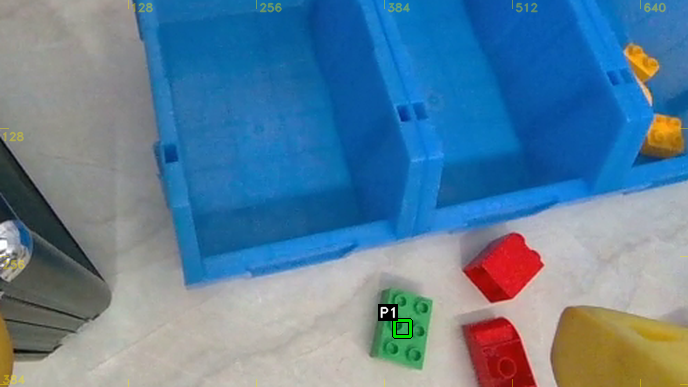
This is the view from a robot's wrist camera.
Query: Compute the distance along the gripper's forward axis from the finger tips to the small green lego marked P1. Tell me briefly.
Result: The small green lego marked P1: 207 mm.
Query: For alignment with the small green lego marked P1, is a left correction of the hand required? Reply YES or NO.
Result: NO
